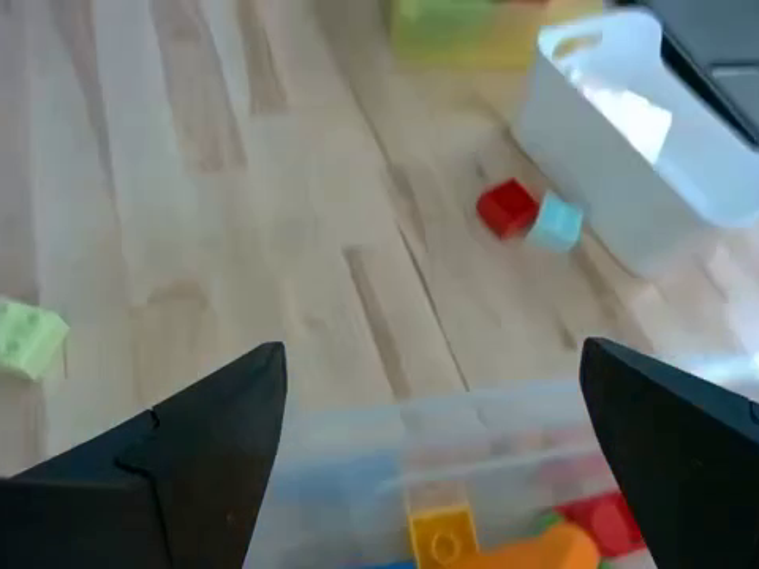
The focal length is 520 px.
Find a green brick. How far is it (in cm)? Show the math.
Location: (15, 339)
Opposite edges: (5, 370), (26, 306)
Apparent span = sqrt((26 - 5)**2 + (370 - 306)**2) = 67 px
Actual span ~ 3.4 cm
Depth = focal length * actual span / apparent span = 520 * 3.4 / 67 = 26.4 cm
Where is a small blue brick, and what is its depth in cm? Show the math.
Location: (555, 229)
Opposite edges: (537, 216), (579, 234)
Apparent span = sqrt((579 - 537)**2 + (234 - 216)**2) = 46 px
Actual span ~ 3.3 cm
Depth = focal length * actual span / apparent span = 520 * 3.3 / 46 = 37.3 cm
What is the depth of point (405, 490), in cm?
27.7
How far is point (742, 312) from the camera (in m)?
0.39
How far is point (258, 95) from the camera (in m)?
0.40
